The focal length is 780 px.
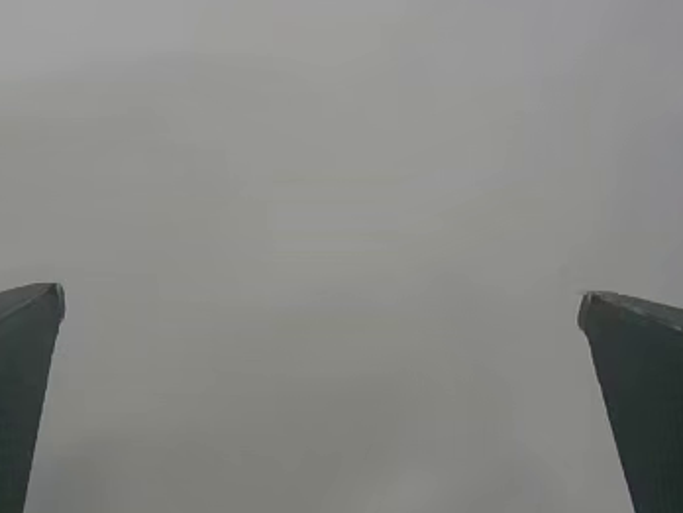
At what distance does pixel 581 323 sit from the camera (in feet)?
0.342

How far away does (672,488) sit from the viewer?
0.082m

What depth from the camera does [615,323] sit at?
96 millimetres

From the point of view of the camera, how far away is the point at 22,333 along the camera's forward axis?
84 millimetres

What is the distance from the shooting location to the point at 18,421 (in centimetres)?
8.0

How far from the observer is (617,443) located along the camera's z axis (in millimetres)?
93
